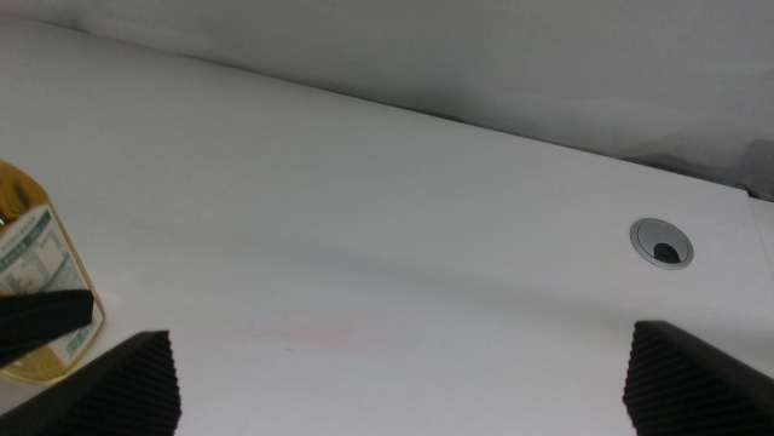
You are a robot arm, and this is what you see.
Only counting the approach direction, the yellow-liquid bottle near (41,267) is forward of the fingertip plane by fifteen centimetres.
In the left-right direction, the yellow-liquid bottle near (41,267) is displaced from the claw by eighteen centimetres to the left.
